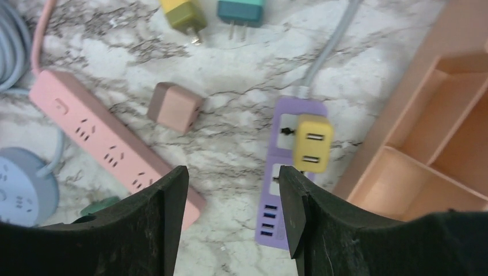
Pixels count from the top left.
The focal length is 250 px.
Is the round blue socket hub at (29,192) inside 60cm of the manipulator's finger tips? yep
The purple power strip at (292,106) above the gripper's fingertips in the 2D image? yep
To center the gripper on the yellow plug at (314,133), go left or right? right
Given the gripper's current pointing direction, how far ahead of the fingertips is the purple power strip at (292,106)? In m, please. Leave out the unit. 0.089
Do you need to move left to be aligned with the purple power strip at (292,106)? nope
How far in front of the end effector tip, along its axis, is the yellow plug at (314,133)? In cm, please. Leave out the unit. 4.1
